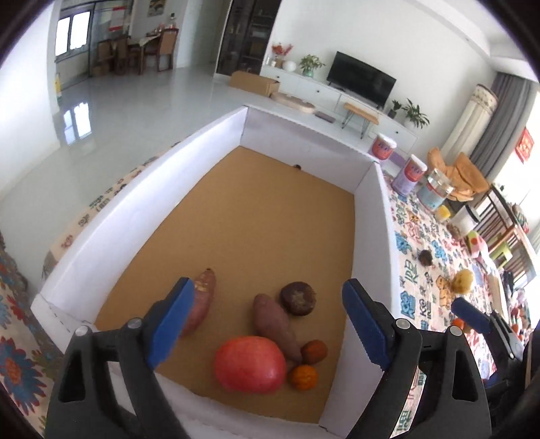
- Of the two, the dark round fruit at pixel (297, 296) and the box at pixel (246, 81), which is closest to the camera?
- The dark round fruit.
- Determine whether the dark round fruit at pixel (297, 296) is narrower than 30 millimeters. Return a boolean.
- False
